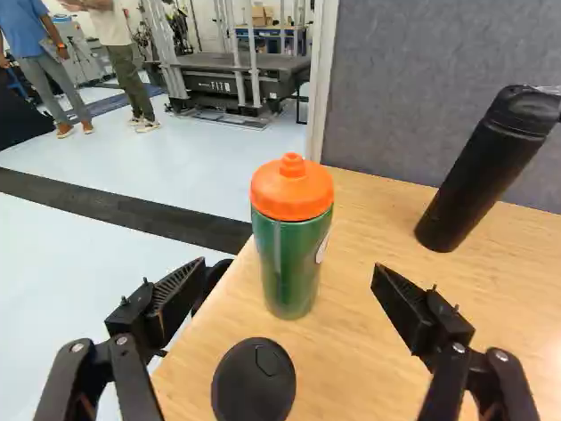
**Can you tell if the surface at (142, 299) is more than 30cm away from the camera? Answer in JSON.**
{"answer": false}

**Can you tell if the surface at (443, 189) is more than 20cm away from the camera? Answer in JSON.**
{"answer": true}

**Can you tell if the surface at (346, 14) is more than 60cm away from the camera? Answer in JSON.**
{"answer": false}

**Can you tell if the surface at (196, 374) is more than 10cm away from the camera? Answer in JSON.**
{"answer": true}

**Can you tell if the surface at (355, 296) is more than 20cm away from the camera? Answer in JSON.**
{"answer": true}

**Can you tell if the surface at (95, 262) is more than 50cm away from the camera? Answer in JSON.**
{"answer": true}

